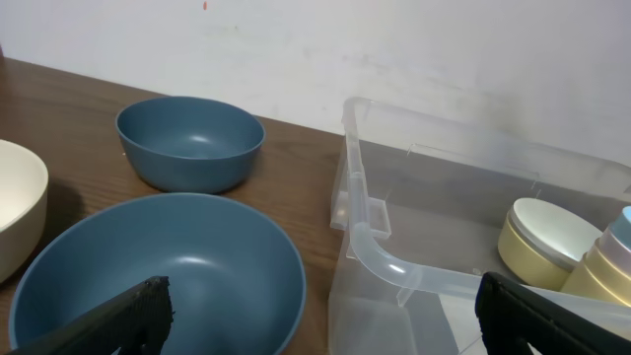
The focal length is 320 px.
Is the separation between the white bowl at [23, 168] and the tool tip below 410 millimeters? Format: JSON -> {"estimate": true}
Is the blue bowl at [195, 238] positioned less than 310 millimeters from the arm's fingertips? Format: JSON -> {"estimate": true}
